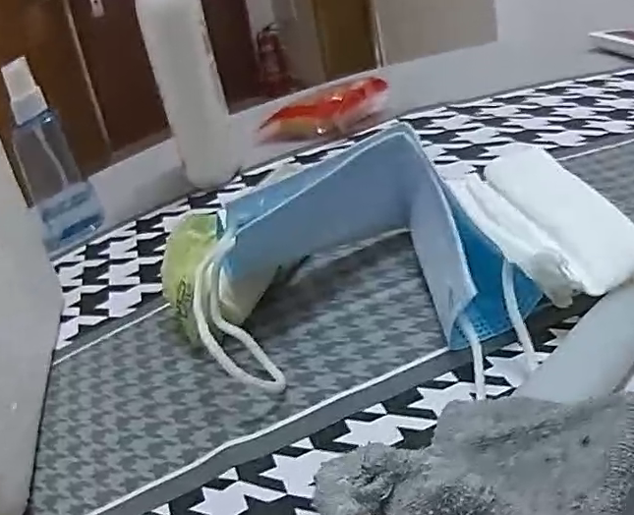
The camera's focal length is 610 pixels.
**Question:** Give me the depth of the surface at column 421, row 207. Use inches. No need to be exact.
**Answer:** 9

**Question:** Give me the depth of the surface at column 456, row 503. Use inches. No need to be exact.
**Answer:** 4

**Question:** Give me the depth of the surface at column 145, row 23. Use inches. No need to be exact.
**Answer:** 13

**Question:** Give me the depth of the surface at column 569, row 470. Use inches. No need to be exact.
**Answer:** 4

